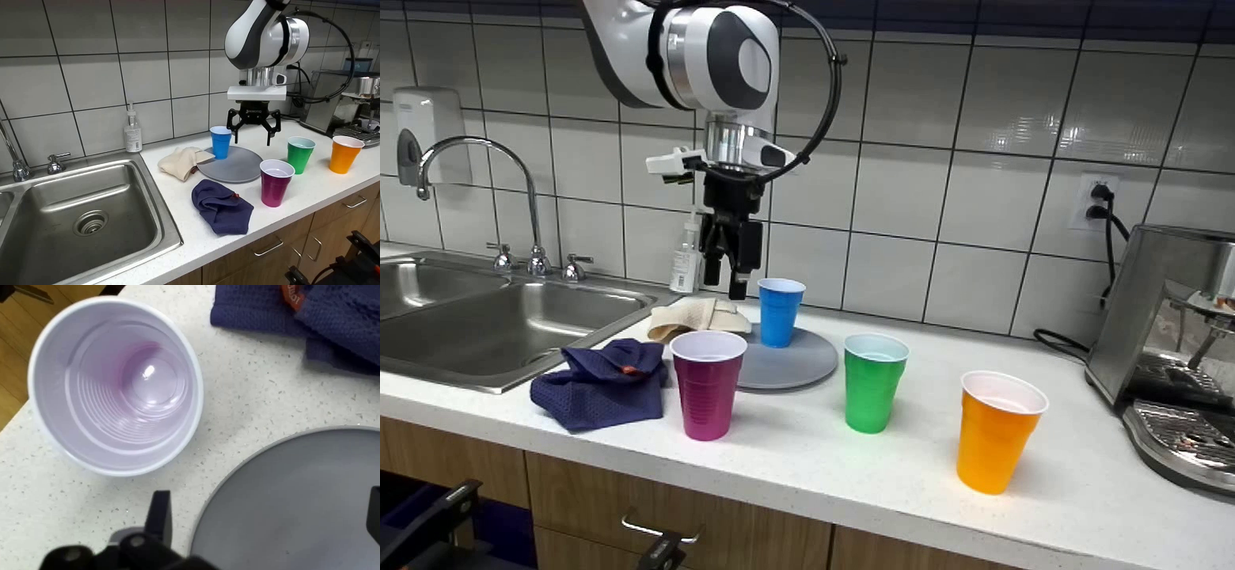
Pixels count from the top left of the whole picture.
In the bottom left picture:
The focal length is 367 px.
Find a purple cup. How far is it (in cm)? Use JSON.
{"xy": [115, 385], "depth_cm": 29.2}
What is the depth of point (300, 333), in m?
0.26
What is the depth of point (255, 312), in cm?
27.0
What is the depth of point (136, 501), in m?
0.33
